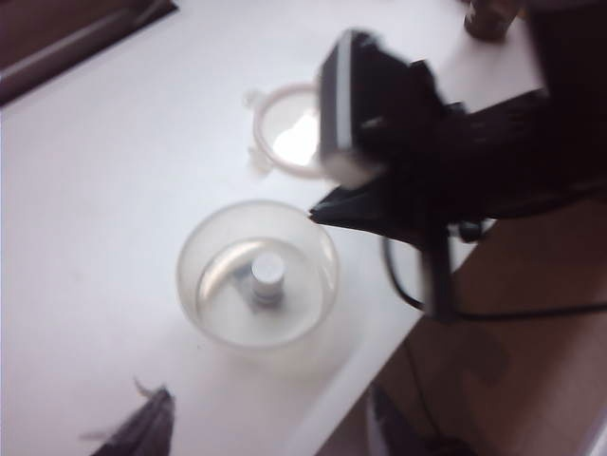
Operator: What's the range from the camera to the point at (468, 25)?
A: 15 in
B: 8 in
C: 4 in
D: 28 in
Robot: D
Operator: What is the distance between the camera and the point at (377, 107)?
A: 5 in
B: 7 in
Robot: B
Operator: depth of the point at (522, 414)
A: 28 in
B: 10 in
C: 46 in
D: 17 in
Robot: C
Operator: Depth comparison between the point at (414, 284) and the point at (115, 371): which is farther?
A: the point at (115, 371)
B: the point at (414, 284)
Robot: B
